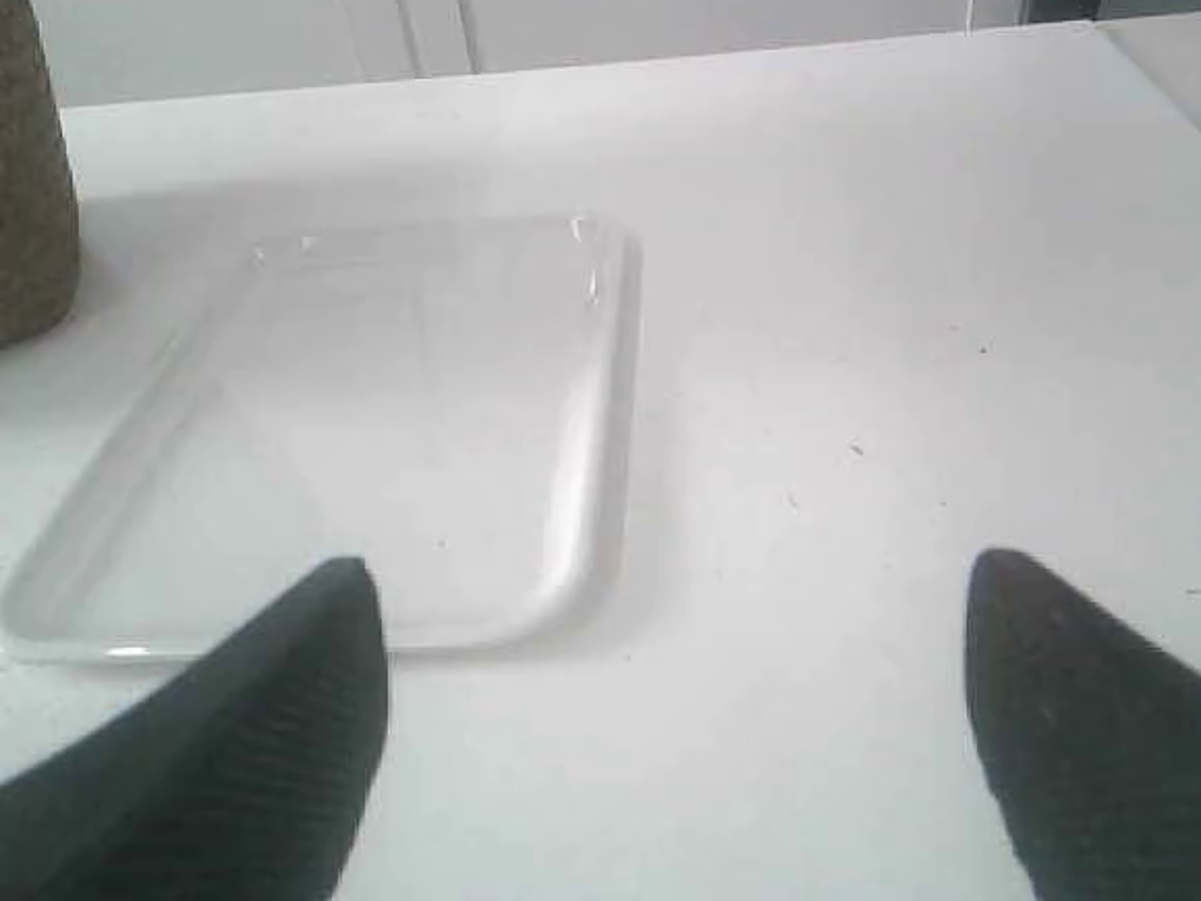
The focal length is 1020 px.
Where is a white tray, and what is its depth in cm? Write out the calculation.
Position in the image: (376, 426)
Endpoints: (102, 445), (627, 434)
Size in pixels = √((627 - 102)² + (445 - 434)²) = 525 px
Real size ≈ 20.2 cm
Distance from the camera = focal length · real size / size in pixels = 1020 · 20.2 / 525 = 39.2 cm
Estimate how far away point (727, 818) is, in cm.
25.5
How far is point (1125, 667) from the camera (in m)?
0.089
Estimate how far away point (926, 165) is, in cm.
54.8
